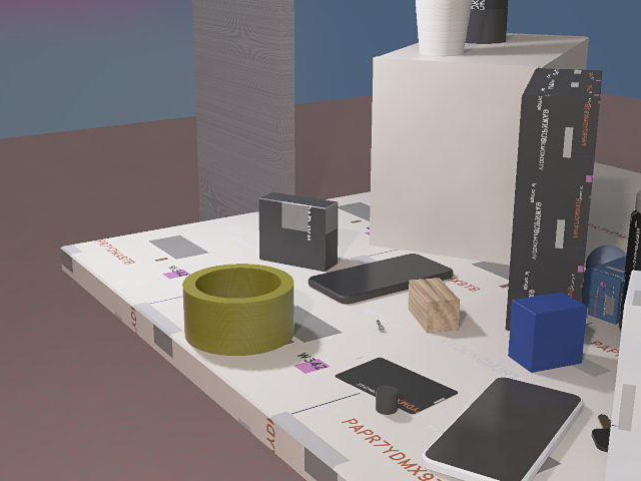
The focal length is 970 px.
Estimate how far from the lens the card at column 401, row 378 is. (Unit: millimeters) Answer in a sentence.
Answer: Relative to the camera, the card at column 401, row 378 sits at a depth of 779 mm.
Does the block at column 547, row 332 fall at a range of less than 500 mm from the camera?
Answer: nope
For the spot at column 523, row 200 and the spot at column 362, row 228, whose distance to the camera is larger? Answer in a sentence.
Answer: Of the spot at column 523, row 200 and the spot at column 362, row 228, the more distant from the viewpoint is the spot at column 362, row 228.
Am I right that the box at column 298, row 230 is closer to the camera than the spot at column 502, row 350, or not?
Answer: nope
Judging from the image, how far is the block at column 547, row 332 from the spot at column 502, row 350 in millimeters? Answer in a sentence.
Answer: The block at column 547, row 332 and the spot at column 502, row 350 are 59 mm apart.
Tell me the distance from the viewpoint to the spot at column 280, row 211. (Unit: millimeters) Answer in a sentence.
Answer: The distance from the camera to the spot at column 280, row 211 is 1020 mm.
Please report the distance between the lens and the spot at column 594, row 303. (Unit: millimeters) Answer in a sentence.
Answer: The depth of the spot at column 594, row 303 is 900 mm.
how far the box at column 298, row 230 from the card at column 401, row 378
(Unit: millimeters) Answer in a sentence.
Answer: As the crow flies, the box at column 298, row 230 to the card at column 401, row 378 is 280 mm.
